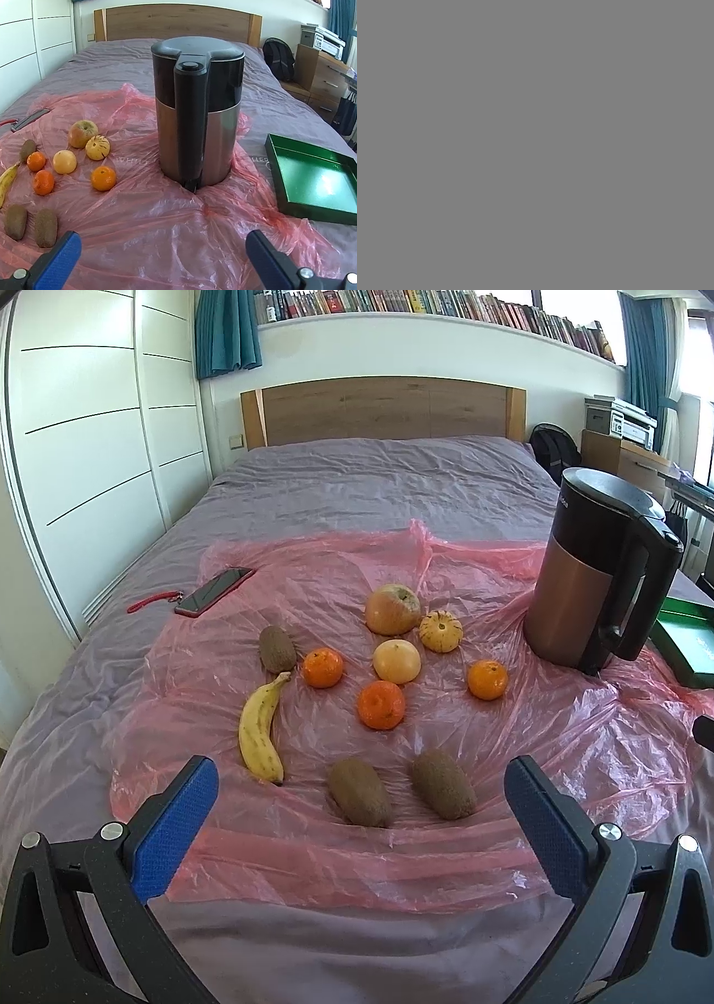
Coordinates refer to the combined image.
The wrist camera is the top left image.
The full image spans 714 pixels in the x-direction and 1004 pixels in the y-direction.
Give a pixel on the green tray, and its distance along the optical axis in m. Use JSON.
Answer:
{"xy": [324, 181], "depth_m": 0.353}

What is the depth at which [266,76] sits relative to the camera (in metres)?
1.20

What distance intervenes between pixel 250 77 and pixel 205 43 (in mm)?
919

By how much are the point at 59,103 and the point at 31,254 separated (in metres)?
0.55

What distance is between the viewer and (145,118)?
0.48m

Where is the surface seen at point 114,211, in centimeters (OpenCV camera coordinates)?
(-9.6, 9.7, 26.6)

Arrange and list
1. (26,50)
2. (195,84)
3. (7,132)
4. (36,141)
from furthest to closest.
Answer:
(26,50) → (7,132) → (36,141) → (195,84)

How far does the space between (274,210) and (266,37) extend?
185.8 centimetres

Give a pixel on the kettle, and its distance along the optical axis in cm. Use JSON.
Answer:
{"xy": [198, 111], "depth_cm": 18.6}

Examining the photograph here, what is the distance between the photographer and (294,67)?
1.64 meters

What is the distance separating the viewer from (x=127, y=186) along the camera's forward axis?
12.13 inches

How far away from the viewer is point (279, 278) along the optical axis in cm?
6.1

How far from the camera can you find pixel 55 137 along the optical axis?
424 mm

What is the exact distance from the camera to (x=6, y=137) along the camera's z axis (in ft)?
1.42

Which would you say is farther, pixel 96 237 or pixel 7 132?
pixel 7 132

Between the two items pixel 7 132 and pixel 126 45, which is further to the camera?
pixel 126 45

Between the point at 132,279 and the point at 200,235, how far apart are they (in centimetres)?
10.6

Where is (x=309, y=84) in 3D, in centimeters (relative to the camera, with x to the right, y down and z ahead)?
(119.1, -59.3, 141.8)

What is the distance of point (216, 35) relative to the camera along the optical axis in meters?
1.55
